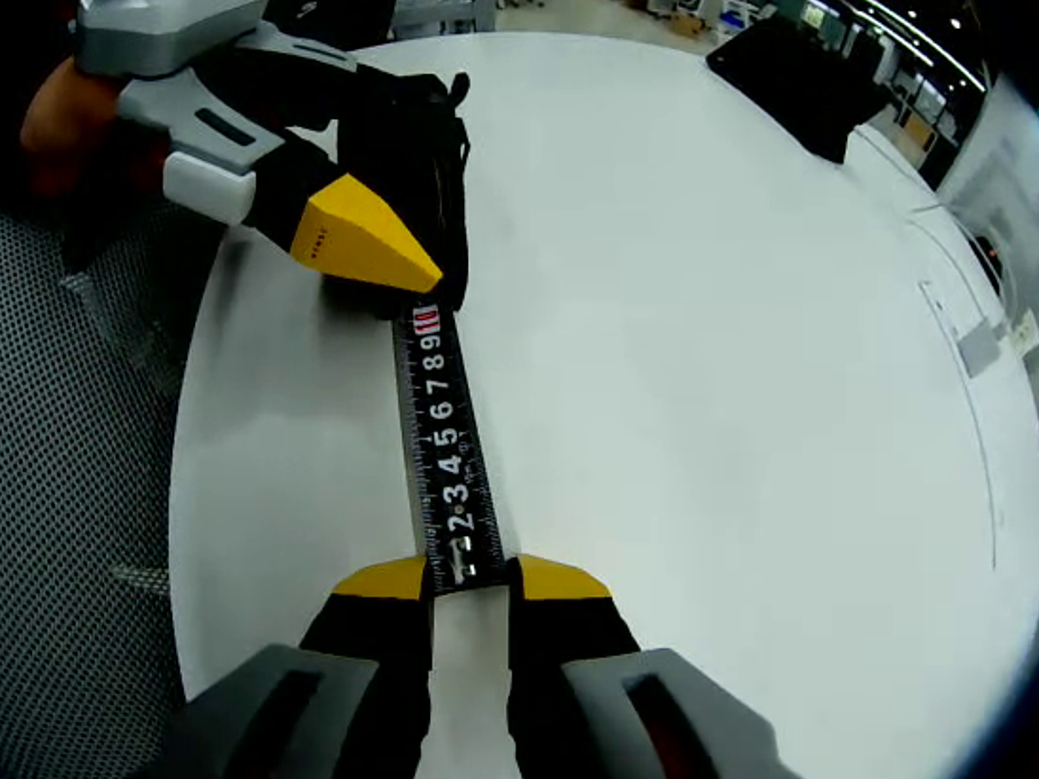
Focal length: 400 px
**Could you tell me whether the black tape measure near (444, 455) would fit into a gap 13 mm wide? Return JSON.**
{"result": false}

